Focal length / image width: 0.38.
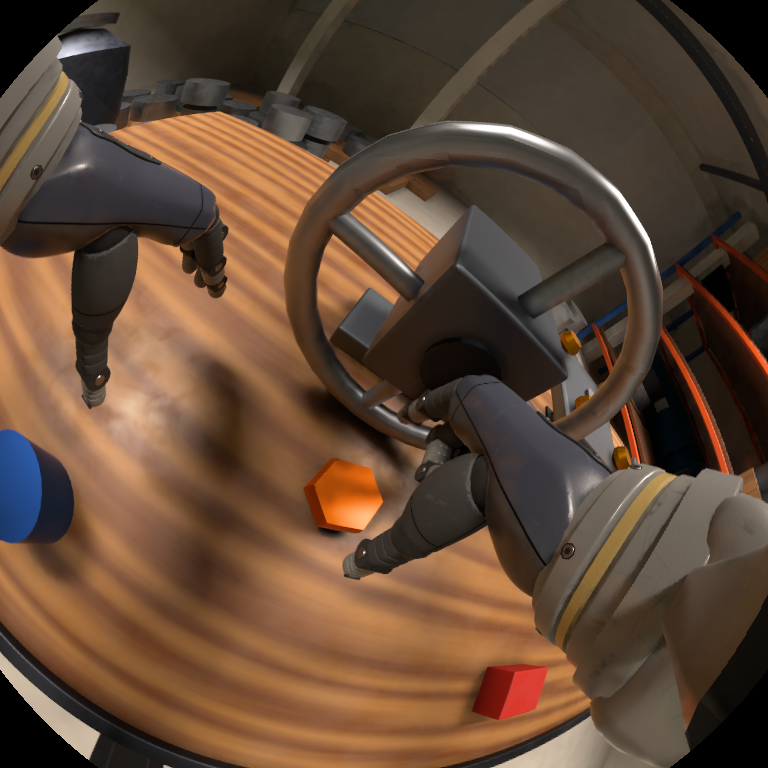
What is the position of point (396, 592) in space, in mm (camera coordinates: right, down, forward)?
(12, 201, 227)

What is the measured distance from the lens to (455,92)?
2353 mm

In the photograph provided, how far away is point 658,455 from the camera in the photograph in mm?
3032

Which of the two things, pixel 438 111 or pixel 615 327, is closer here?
pixel 438 111

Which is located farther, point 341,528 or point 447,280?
point 341,528

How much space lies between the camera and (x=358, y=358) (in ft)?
1.078

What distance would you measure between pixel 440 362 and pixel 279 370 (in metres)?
0.174

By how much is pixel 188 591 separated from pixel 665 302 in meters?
6.027

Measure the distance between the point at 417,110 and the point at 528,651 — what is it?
265.23 inches

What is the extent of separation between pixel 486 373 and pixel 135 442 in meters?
0.267

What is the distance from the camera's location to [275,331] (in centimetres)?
29.3

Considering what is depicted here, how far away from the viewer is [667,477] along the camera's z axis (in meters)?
0.044

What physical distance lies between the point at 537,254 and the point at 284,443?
6651 mm

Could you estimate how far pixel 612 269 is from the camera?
0.115 meters

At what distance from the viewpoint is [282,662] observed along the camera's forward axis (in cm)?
14.5

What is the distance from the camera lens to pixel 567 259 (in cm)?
497.7

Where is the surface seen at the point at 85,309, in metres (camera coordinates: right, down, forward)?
(-0.116, -0.029, 0.066)

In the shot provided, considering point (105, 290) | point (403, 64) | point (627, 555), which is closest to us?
point (627, 555)

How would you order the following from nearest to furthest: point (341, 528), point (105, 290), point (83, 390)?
point (105, 290)
point (83, 390)
point (341, 528)

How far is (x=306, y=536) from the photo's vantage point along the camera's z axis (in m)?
0.216

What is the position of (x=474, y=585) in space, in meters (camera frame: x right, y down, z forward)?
(0.107, 0.239, 0.272)

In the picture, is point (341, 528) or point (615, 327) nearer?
point (341, 528)

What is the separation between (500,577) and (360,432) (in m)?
0.268
